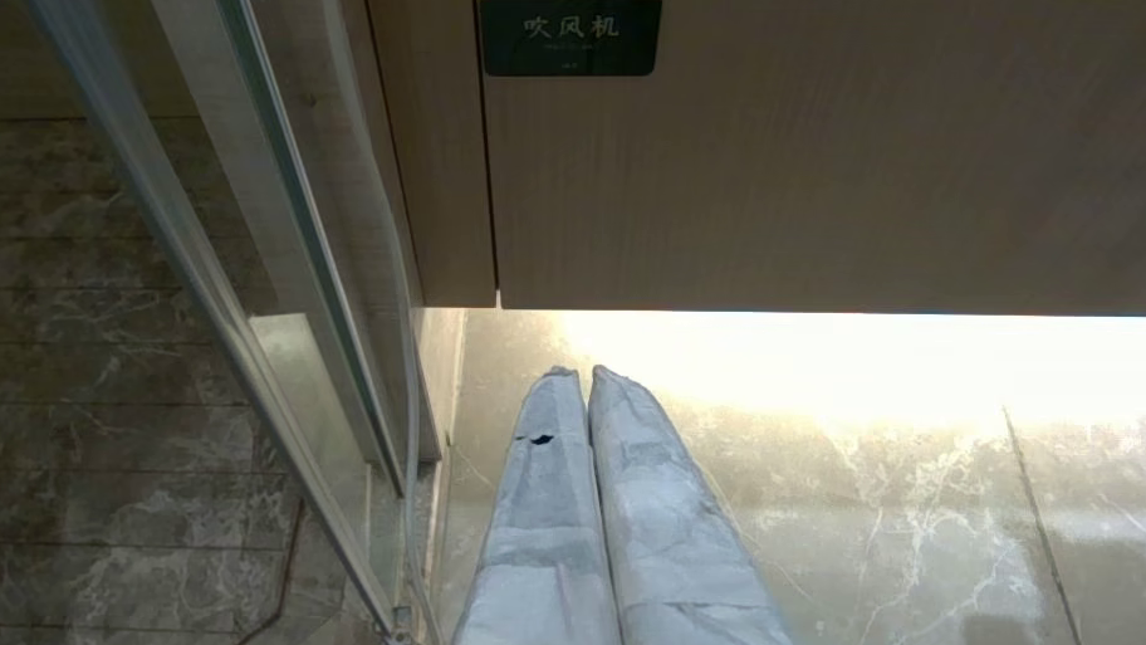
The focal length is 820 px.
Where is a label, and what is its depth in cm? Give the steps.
Location: (569, 33)
Endpoints: (480, 35), (658, 34)
Size in the image = √((658 − 480)² + (35 − 34)²) = 178 px
True size ≈ 9.4 cm
Distance = focal length × true size ÷ size in the image = 820 × 9.4 ÷ 178 = 43.3 cm
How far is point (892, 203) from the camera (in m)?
0.522
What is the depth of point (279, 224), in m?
0.417
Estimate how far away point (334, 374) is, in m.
0.530
